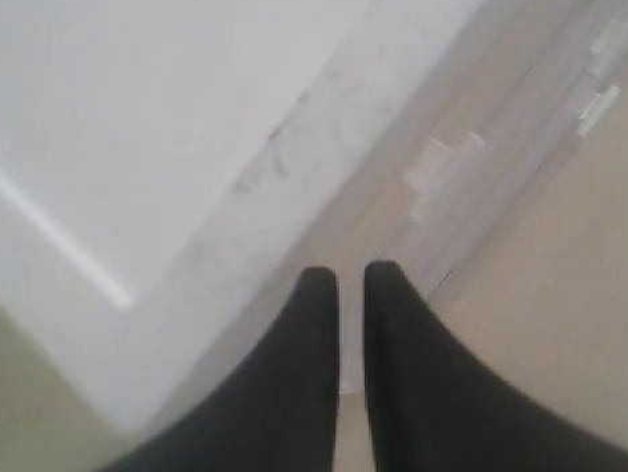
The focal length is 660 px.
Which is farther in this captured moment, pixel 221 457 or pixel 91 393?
pixel 91 393

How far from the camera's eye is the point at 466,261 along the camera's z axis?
0.350m

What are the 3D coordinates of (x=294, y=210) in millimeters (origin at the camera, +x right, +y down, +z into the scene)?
(-4, -5, 132)

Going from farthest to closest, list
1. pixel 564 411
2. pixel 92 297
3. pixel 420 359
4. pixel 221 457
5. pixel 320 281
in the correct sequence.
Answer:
pixel 564 411 > pixel 92 297 > pixel 320 281 > pixel 420 359 > pixel 221 457

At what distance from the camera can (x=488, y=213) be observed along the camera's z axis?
32.4 centimetres

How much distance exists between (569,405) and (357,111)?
24.9 centimetres

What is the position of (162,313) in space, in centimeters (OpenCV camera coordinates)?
(-3.0, 1.5, 13.5)

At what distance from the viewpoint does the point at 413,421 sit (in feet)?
0.243

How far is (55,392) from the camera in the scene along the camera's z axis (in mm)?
414

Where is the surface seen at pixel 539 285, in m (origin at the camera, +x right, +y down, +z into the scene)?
(0.117, 0.025, 0.340)

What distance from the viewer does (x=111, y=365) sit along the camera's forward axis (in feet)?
0.446

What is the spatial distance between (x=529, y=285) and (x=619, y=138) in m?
0.092

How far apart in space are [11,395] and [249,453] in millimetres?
406

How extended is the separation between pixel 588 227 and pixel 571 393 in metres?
0.083

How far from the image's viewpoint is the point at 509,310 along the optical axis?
0.342 meters

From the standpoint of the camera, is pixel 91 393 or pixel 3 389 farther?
pixel 3 389

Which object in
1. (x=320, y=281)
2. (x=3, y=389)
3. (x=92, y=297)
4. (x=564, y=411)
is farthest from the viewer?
(x=3, y=389)

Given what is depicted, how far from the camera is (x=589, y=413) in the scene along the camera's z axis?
1.054ft

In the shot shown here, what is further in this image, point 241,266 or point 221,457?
point 241,266

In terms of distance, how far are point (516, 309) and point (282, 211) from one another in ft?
0.789

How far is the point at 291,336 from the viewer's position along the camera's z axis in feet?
0.318

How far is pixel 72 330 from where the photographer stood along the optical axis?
140mm
